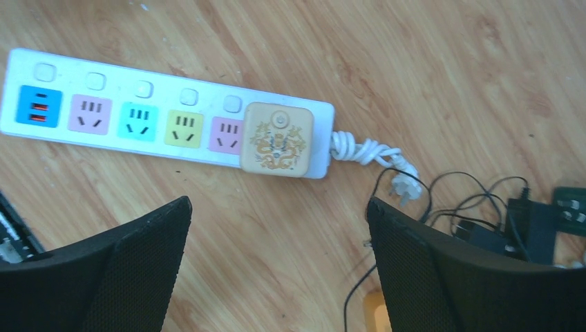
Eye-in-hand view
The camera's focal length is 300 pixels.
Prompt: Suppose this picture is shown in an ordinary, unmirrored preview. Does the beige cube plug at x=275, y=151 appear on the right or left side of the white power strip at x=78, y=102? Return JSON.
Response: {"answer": "right"}

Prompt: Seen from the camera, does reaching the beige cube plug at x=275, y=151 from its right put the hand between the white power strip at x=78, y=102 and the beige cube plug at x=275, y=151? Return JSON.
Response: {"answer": "no"}

